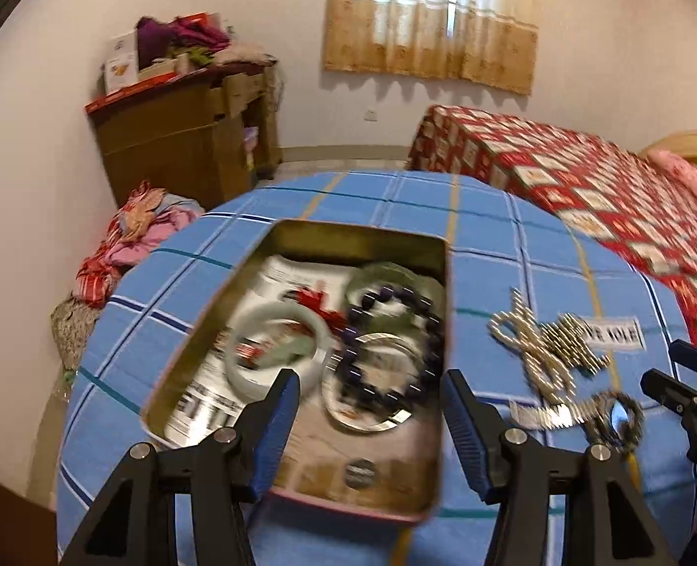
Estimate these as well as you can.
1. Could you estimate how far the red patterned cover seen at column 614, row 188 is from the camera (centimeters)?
~51.0 centimeters
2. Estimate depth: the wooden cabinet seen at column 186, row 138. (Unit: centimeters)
~92.1 centimeters
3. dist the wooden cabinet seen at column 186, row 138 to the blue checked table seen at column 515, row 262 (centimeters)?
~112.5 centimeters
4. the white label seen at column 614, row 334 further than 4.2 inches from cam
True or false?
true
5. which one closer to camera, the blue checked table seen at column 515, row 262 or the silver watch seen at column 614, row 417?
the silver watch
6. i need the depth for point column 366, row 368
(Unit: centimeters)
~19.4 centimeters
